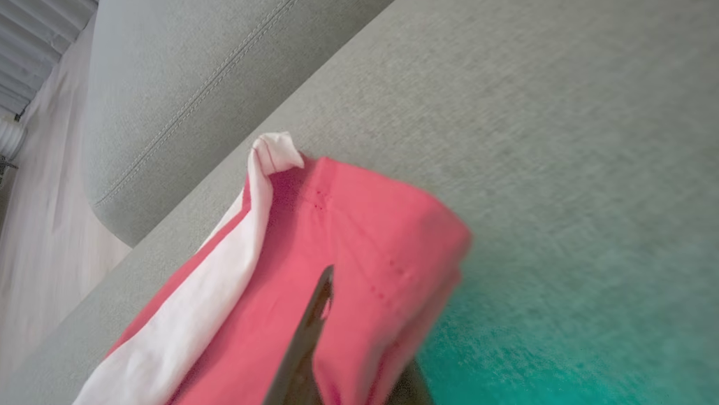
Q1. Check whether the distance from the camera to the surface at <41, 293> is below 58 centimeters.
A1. No.

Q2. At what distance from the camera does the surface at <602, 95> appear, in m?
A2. 0.107 meters.

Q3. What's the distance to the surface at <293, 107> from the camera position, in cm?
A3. 20.2 centimeters.

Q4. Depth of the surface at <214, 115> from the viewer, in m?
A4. 0.369 meters.

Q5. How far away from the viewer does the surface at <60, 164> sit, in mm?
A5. 1721 millimeters.

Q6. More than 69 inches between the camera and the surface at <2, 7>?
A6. Yes.

